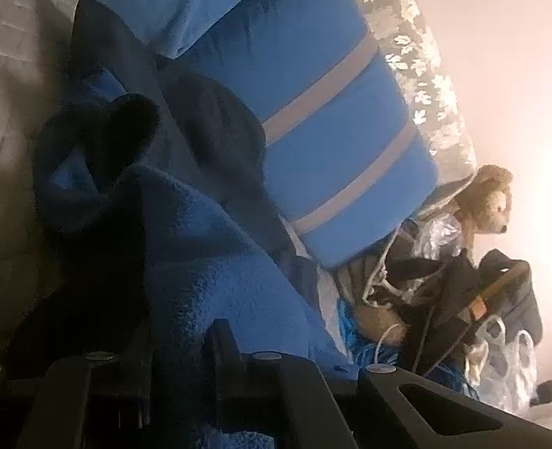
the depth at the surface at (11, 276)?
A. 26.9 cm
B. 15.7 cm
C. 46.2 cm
A. 26.9 cm
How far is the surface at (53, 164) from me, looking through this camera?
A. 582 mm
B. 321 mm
B. 321 mm
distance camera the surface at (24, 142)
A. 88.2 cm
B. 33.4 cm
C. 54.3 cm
B. 33.4 cm
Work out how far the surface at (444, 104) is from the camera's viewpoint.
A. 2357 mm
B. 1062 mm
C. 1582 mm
B. 1062 mm
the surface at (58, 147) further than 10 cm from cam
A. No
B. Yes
B. Yes
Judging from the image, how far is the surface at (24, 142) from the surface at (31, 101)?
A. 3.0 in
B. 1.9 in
B. 1.9 in
